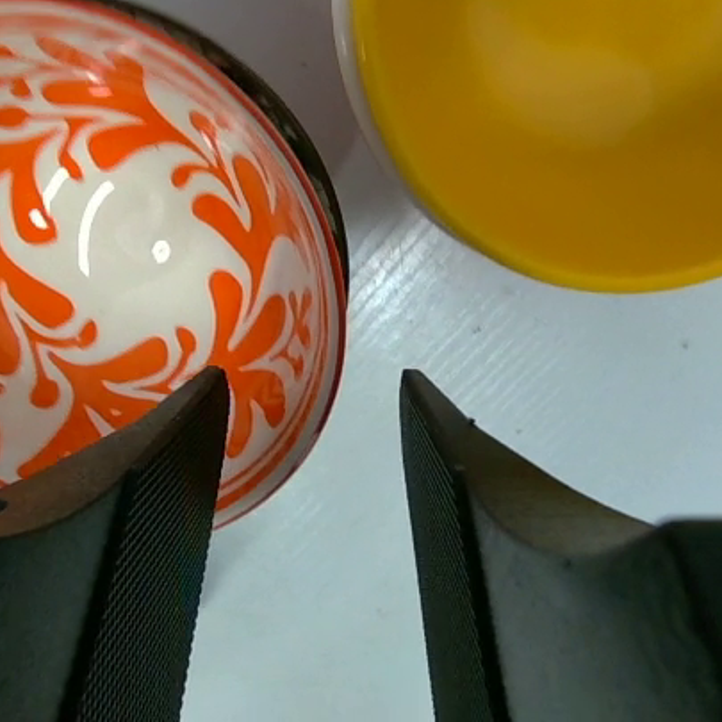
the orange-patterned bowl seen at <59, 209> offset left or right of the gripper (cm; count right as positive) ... -6
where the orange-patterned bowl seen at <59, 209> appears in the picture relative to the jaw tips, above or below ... above
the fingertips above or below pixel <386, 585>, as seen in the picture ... above
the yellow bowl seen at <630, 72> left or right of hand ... right
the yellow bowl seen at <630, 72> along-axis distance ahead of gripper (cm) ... 6
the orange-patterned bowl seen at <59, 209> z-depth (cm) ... 17
